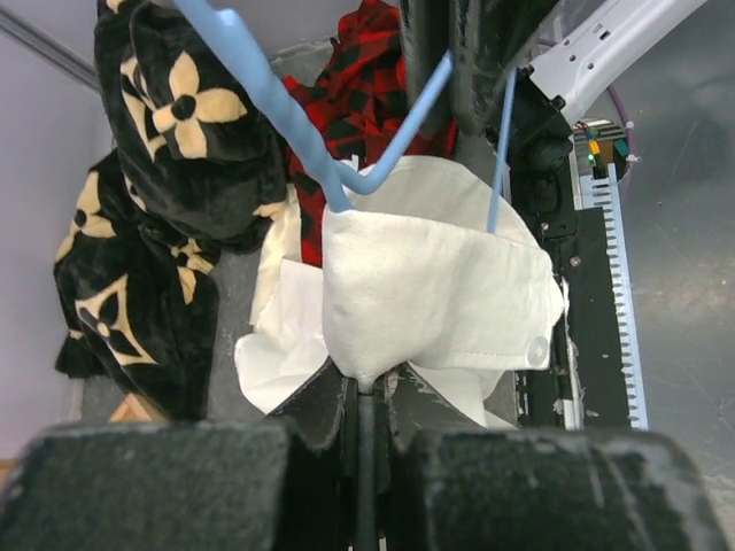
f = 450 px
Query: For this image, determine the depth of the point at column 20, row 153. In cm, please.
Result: 71.4 centimetres
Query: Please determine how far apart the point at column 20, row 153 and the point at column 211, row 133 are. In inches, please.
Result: 16.8 inches
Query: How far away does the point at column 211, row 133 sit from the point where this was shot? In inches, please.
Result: 20.6 inches
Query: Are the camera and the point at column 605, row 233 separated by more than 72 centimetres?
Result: No
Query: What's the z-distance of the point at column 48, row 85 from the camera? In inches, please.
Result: 30.6 inches
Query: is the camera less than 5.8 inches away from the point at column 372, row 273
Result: Yes
